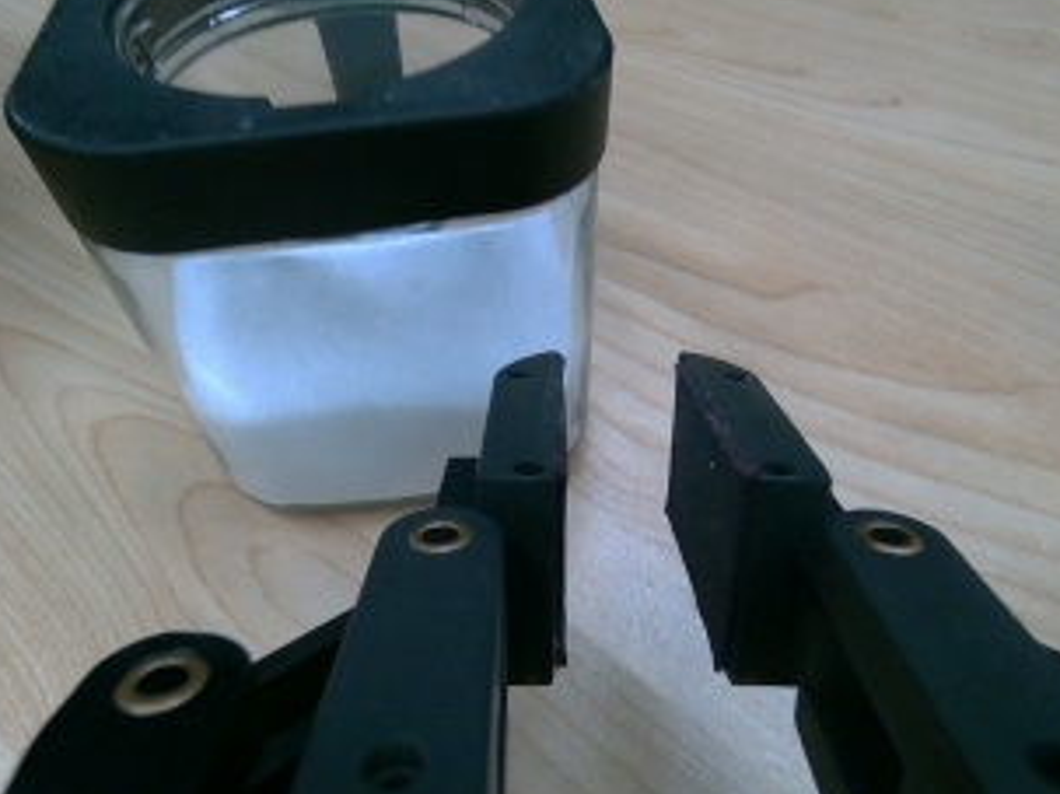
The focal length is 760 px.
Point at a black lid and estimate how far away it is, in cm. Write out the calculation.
Position in the image: (176, 169)
Opposite edges: (8, 111), (606, 111)
Span in pixels = 606 − 8 = 598 px
Actual span ≈ 6.9 cm
Distance = focal length × actual span ÷ span in pixels = 760 × 6.9 ÷ 598 = 8.8 cm
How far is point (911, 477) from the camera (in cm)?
14.9
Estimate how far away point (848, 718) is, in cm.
6.8
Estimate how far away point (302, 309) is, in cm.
10.8
